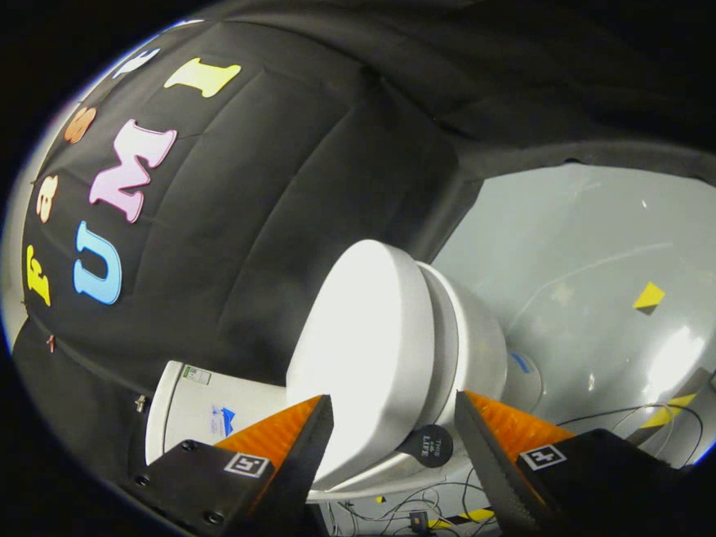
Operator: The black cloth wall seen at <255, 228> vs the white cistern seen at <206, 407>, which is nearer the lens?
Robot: It's the white cistern.
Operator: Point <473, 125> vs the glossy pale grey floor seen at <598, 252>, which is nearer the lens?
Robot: It's the glossy pale grey floor seen at <598, 252>.
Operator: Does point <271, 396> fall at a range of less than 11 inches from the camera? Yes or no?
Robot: no
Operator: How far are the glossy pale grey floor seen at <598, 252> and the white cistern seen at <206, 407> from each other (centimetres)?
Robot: Best guess: 91.4 centimetres.
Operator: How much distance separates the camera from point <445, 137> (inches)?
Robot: It's 35.3 inches away.
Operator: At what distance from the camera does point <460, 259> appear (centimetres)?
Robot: 85.7 centimetres, roughly.
